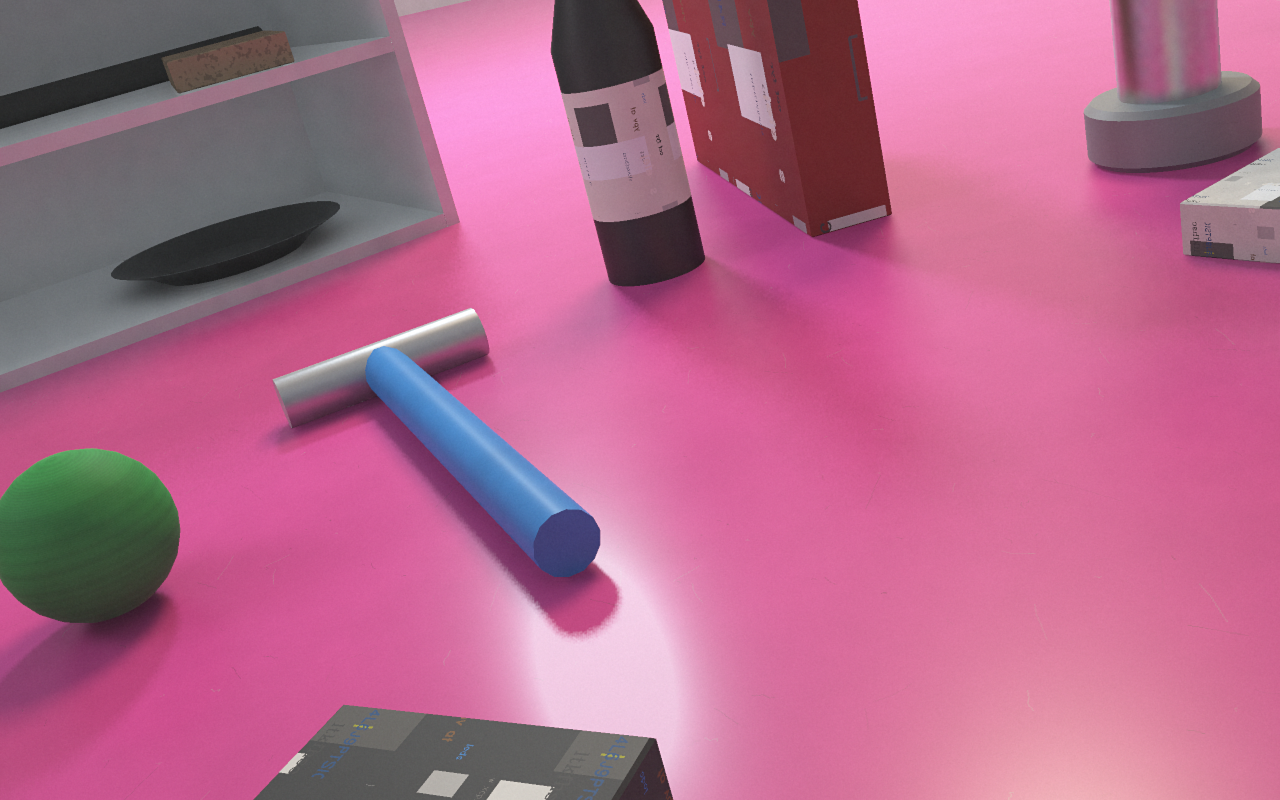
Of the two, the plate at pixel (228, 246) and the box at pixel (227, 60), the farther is the plate.
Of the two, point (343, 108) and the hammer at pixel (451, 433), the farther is point (343, 108).
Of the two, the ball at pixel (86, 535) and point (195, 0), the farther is point (195, 0).
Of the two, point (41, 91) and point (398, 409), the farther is point (41, 91).
